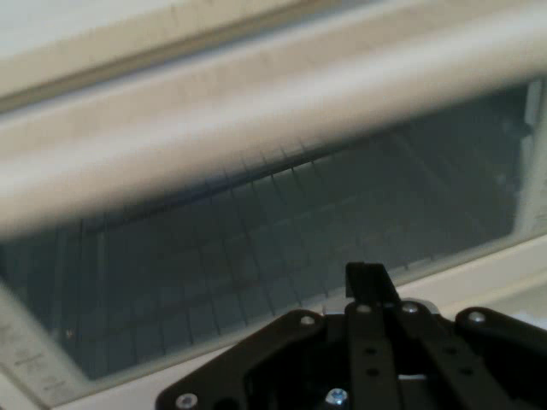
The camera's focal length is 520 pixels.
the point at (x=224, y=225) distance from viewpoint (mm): 513
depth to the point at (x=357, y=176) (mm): 534
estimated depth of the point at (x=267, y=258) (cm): 47
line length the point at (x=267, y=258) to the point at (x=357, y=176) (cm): 14
